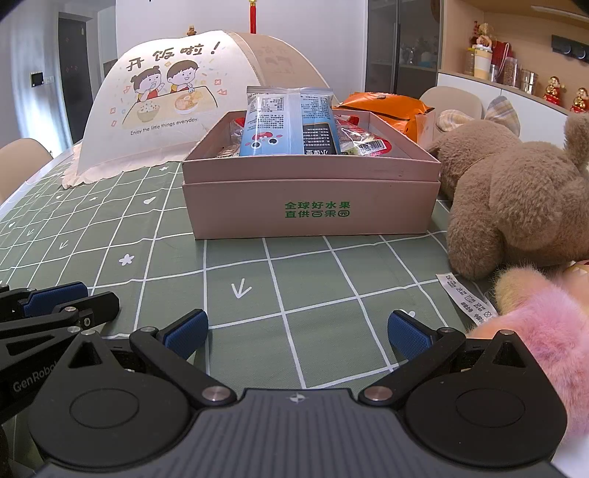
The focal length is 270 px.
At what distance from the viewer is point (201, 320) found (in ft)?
0.43

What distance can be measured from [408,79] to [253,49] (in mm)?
1316

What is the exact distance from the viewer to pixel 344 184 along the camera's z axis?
0.19m

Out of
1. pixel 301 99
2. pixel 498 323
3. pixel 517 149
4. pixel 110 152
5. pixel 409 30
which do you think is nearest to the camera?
pixel 498 323

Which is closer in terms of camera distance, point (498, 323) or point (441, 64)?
point (498, 323)

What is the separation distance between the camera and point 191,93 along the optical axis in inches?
14.54

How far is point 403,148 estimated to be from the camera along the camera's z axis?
0.809 ft

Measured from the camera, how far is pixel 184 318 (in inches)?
4.43

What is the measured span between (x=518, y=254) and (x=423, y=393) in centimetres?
13.8

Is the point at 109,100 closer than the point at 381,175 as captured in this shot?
No

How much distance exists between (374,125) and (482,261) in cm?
23.5

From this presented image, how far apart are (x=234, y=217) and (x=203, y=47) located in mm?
388

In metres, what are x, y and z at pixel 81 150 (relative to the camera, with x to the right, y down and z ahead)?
(-0.380, -0.173, 0.349)

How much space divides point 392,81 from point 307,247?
1.70 m

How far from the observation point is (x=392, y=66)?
1.36 m

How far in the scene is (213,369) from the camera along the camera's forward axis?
0.13 metres

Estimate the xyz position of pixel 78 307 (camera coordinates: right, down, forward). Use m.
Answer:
(-0.122, 0.033, 0.115)

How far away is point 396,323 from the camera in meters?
0.12

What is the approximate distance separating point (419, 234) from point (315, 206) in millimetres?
96

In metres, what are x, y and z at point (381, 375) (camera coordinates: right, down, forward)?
(0.043, 0.066, 0.127)

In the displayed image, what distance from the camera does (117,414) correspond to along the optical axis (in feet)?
0.13

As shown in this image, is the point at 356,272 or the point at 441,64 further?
the point at 441,64

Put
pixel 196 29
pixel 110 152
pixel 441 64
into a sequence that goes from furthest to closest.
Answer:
pixel 196 29 > pixel 441 64 > pixel 110 152
